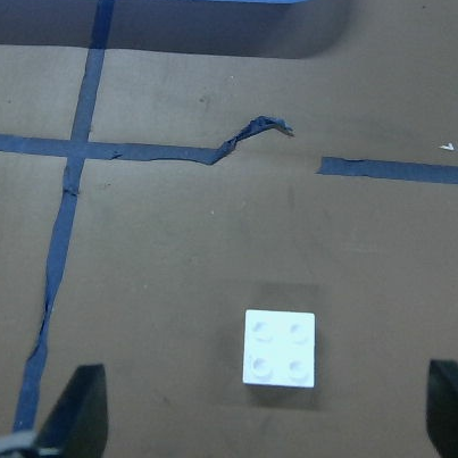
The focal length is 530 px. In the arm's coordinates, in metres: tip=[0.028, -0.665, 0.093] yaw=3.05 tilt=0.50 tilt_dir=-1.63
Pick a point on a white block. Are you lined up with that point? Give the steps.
White block: at (280, 343)
Going straight down, the gripper lands at: (257, 383)
Error right in the picture ≈ 0.010 m
Error up in the picture ≈ 0.017 m
Picture right, in the arm's axes = (cos(yaw), sin(yaw)) = (cos(3.05), sin(3.05)) = (-0.996, 0.091)
Picture up, in the arm's axes = (-sin(yaw), cos(yaw)) = (-0.091, -0.996)
Move = error right × picture right + error up × picture up = 0.010 × (-0.996, 0.091) + 0.017 × (-0.091, -0.996) = (-0.012, -0.016) m
Target = tip + move = (0.028, -0.665) + (-0.012, -0.016) = (0.016, -0.681) m
Distance to move = √((-0.012)² + (-0.016)²) = 0.02000 m
Lined up (within 0.02 m)? 0.02000 ≥ 0.02, so no
